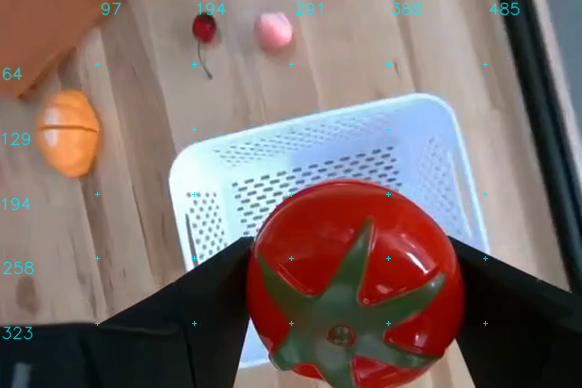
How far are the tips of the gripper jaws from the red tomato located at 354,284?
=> Approx. 32 mm
